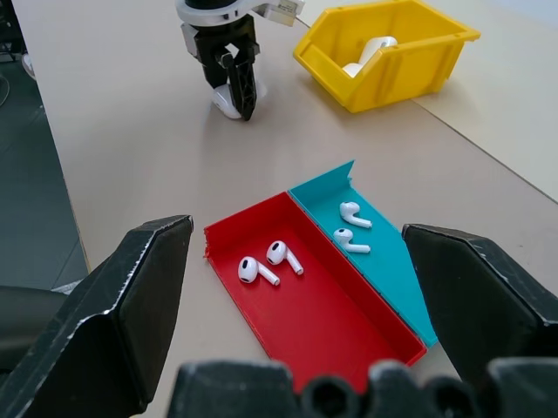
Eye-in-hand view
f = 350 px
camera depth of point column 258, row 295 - 24.3 centimetres
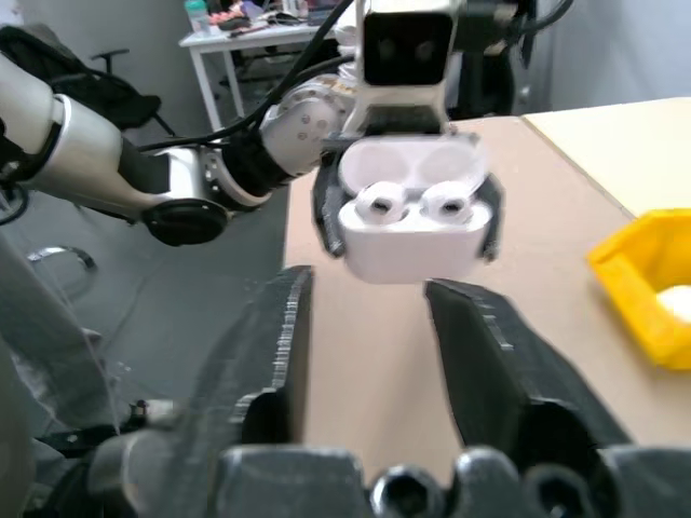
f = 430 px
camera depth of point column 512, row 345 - 6.7 centimetres
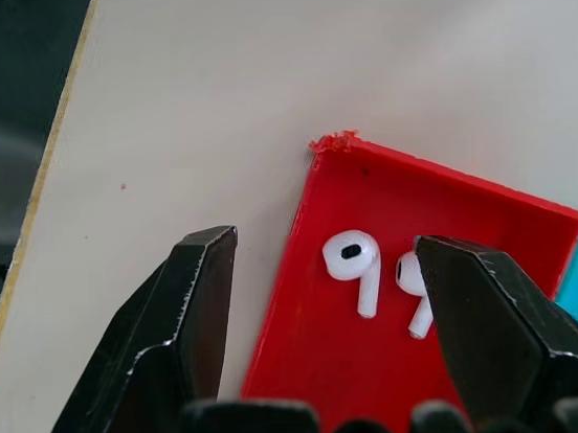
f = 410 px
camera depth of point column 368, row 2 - 12.6 centimetres
